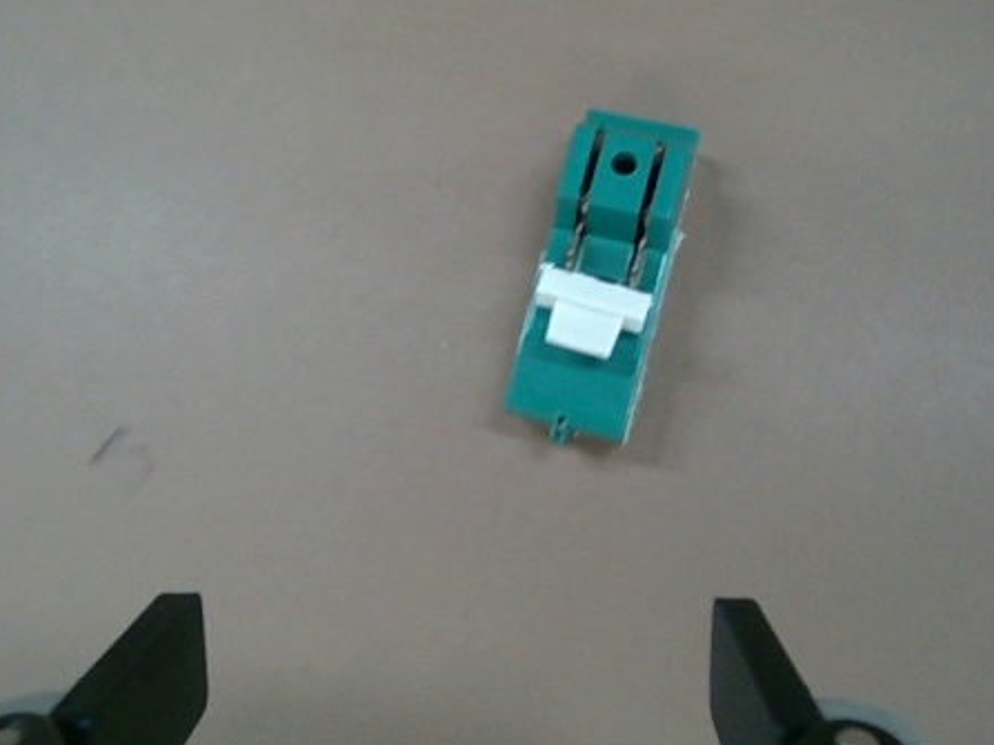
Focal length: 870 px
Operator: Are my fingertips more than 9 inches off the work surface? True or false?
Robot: False.
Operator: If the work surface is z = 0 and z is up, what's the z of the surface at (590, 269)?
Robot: 1.4 inches.
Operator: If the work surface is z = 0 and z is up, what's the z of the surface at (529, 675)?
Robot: 0.0 inches.
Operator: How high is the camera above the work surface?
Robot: 12.9 inches.
